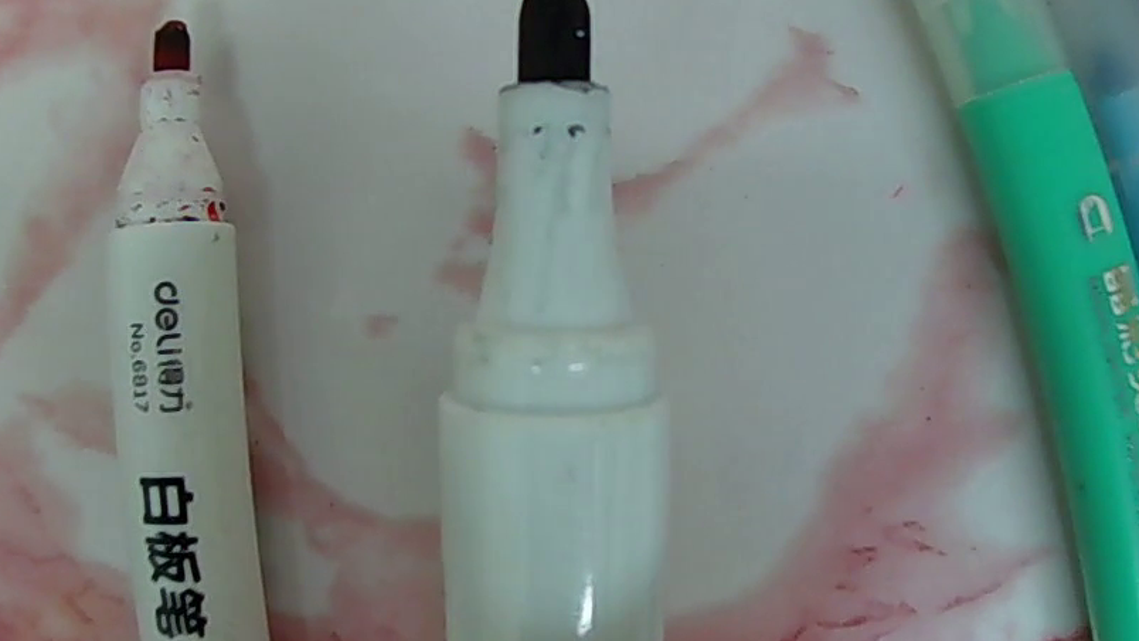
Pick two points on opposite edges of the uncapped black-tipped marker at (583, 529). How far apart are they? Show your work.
Physical size ≈ 1.4 cm
Edge pixels: (442, 529), (666, 529)
Size in pixels = 666 - 442 = 224 px
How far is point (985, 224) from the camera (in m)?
0.104
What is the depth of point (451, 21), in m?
0.108
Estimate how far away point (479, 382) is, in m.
0.056
